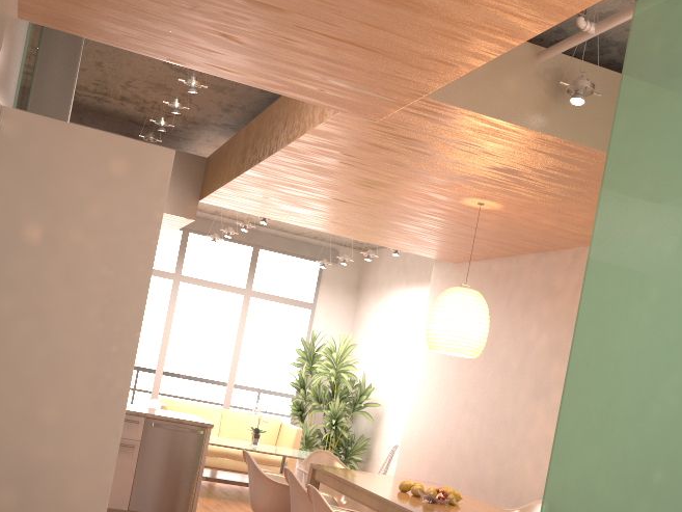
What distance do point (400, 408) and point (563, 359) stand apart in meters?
4.45

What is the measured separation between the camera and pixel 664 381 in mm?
2034

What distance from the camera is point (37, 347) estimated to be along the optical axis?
3730mm

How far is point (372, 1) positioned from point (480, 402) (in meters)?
5.52

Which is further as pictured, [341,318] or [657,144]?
[341,318]

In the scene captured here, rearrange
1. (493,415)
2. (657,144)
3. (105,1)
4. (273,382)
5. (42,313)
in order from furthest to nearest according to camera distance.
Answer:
(273,382)
(493,415)
(42,313)
(105,1)
(657,144)

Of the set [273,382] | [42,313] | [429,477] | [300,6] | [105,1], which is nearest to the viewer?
[300,6]

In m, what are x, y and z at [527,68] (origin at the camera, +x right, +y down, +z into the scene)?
(0.89, -0.88, 4.55)

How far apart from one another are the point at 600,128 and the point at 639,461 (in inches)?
115

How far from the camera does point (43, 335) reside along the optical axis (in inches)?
147

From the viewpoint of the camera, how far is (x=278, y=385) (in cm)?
1296

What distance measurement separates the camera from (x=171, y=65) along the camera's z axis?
21.7ft

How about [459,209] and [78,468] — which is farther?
[459,209]

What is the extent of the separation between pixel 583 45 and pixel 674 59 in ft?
9.22

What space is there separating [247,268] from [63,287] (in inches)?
360

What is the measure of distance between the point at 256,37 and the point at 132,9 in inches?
18.1

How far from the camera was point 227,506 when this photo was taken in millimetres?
8962

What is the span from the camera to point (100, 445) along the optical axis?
3.78 metres

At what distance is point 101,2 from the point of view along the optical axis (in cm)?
342

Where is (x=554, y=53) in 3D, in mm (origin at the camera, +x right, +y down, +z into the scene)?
(991, -929, 4449)

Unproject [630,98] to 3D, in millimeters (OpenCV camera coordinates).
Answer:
(736, -395, 2430)

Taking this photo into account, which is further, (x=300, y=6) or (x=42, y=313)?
(x=42, y=313)

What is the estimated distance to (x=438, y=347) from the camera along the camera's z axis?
19.8 feet
